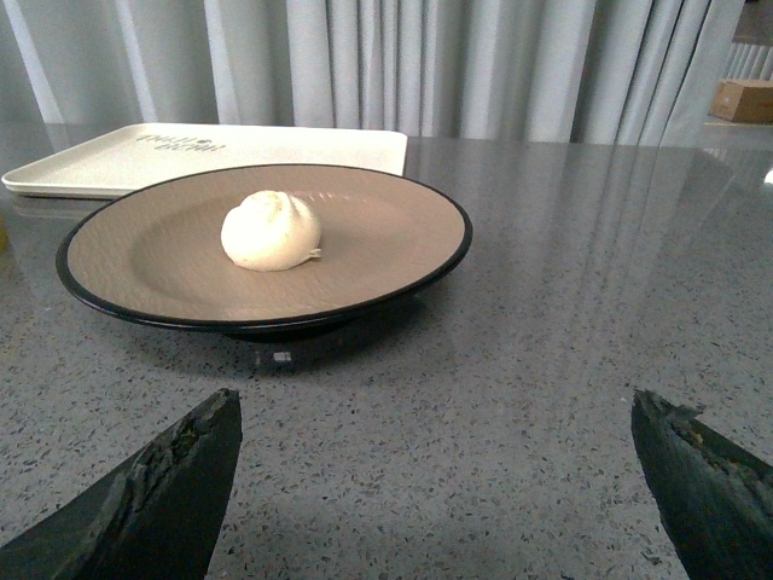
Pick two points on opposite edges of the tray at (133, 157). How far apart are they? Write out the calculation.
Physical size ≈ 43.9 cm
Edge pixels: (15, 170), (406, 138)
Size in pixels = sqrt((406 - 15)^2 + (170 - 138)^2) = 392 px
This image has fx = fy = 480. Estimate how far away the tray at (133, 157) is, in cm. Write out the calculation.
Depth = focal length * physical size / size in pixels = 480 * 43.9 / 392 = 53.8 cm
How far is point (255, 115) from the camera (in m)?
0.711
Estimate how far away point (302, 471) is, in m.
0.187
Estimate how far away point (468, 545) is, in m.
0.162
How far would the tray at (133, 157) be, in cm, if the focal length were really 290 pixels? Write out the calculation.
Depth = focal length * physical size / size in pixels = 290 * 43.9 / 392 = 32.5 cm
